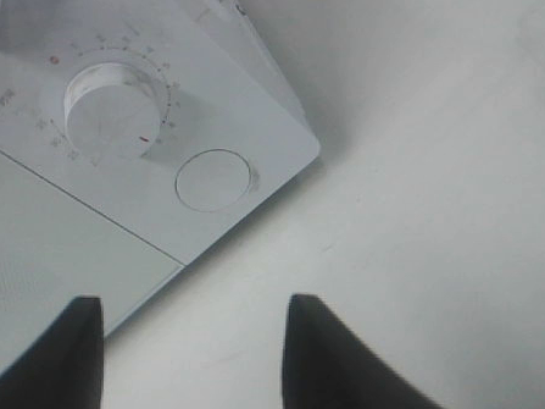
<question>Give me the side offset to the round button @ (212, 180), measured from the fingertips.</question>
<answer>Right by 13 millimetres.</answer>
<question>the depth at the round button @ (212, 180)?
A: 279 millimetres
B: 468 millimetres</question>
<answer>A</answer>
